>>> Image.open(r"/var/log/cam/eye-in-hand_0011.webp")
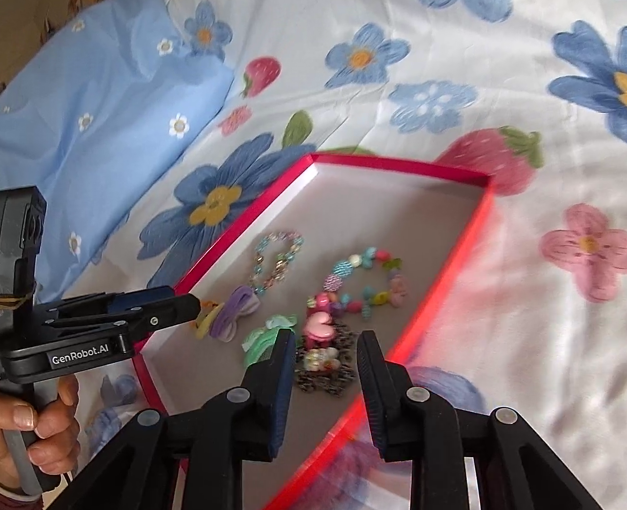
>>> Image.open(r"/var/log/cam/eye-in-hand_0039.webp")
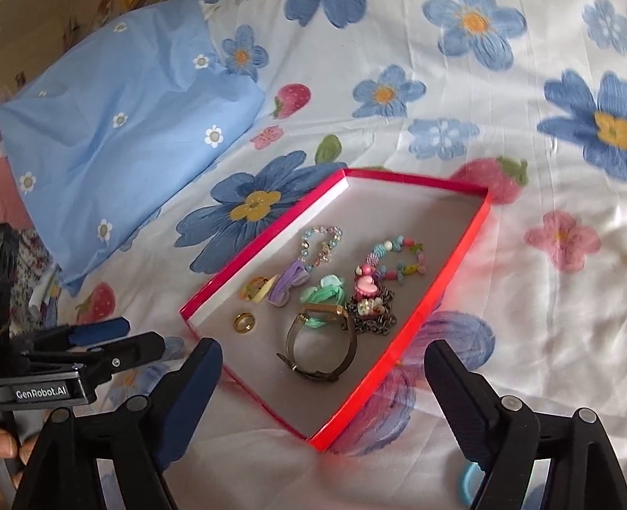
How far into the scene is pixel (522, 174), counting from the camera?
28.0cm.
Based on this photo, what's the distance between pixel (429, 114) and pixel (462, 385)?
46.7cm.
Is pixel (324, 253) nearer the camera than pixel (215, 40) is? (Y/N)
Y.
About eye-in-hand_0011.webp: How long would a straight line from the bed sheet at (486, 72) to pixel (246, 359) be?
41.4cm.
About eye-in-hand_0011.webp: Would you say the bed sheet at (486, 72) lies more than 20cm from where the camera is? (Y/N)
Y.
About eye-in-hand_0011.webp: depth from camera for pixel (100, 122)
51.6cm.
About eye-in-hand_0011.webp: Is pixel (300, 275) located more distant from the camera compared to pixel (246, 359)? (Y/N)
Y.
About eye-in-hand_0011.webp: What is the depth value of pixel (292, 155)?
36.5cm.
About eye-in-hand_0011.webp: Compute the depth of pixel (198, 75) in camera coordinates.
53.0cm.
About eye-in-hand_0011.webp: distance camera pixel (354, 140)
33.6cm.
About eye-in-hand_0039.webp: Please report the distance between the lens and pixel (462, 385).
7.7cm.
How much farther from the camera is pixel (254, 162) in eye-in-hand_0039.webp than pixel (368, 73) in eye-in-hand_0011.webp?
16.7cm.
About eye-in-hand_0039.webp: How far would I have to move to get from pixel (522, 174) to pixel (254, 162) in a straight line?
45.2cm.
